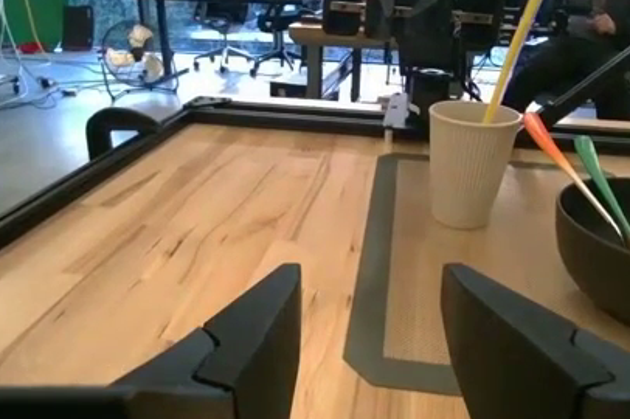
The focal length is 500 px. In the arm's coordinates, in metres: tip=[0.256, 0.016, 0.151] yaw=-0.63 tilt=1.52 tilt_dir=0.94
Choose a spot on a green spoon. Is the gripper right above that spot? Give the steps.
Green spoon: at (601, 182)
Spot straight below the gripper: below the image
Offset right in the image ≈ 0.205 m
Offset up in the image ≈ 0.284 m
Image right, in the arm's axes = (cos(yaw), sin(yaw)) = (cos(-0.63), sin(-0.63)) = (0.808, -0.589)
Image up, in the arm's axes = (-sin(yaw), cos(yaw)) = (0.589, 0.808)
Move = offset right × image right + offset up × image up = 0.205 × (0.808, -0.589) + 0.284 × (0.589, 0.808) = (0.333, 0.109) m
Target = tip + move = (0.256, 0.016) + (0.333, 0.109) = (0.589, 0.125) m
Length of the move = √(0.333² + 0.109²) = 0.350 m
Lined up (within 0.02 m)? 0.350 ≥ 0.02, so no
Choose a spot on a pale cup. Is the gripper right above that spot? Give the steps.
Pale cup: at (469, 168)
Spot straight below the gripper: below the image
Offset right in the image ≈ 0.112 m
Offset up in the image ≈ 0.338 m
Image right, in the arm's axes = (cos(yaw), sin(yaw)) = (cos(-0.63), sin(-0.63)) = (0.808, -0.589)
Image up, in the arm's axes = (-sin(yaw), cos(yaw)) = (0.589, 0.808)
Move = offset right × image right + offset up × image up = 0.112 × (0.808, -0.589) + 0.338 × (0.589, 0.808) = (0.290, 0.207) m
Target = tip + move = (0.256, 0.016) + (0.290, 0.207) = (0.546, 0.223) m
Length of the move = √(0.290² + 0.207²) = 0.356 m
Lined up (within 0.02 m)? 0.356 ≥ 0.02, so no
